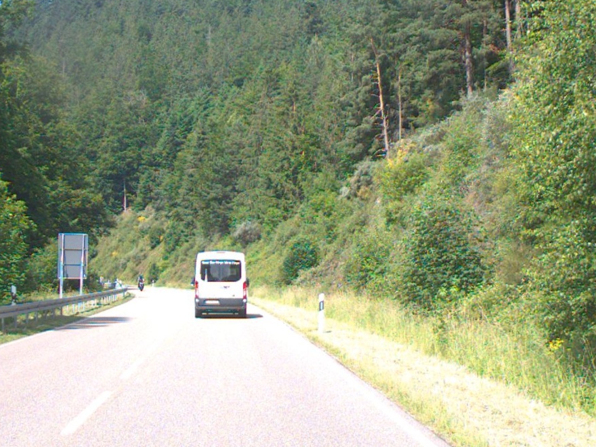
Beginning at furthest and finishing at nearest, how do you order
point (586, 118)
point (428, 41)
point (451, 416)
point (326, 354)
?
point (428, 41)
point (326, 354)
point (586, 118)
point (451, 416)

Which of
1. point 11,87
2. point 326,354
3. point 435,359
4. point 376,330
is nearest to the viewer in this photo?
point 435,359

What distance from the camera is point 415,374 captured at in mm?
17721

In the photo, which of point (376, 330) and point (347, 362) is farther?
point (376, 330)

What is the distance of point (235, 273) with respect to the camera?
135 ft

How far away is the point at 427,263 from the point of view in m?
31.2

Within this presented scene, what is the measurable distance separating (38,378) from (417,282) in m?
16.7

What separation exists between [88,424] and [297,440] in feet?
7.70

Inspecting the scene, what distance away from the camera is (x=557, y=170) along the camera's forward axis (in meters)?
14.7

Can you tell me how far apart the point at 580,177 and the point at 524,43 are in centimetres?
187

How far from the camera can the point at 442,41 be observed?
254 feet

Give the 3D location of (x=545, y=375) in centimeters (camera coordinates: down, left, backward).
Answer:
(194, -330, -1470)

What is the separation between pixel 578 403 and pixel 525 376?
266 centimetres

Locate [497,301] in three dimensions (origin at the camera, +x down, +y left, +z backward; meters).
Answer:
(1.76, -4.75, -26.21)

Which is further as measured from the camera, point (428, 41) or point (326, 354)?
point (428, 41)

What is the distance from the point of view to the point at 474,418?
1158 cm

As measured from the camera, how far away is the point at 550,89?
14233 millimetres

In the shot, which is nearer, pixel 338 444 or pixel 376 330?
pixel 338 444

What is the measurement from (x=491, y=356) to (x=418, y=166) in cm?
4370

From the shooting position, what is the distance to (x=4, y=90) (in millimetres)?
71381

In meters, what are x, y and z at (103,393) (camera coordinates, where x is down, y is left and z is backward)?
(2.14, 2.57, -14.28)

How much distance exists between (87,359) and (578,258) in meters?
9.90

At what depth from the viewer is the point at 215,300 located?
1600 inches
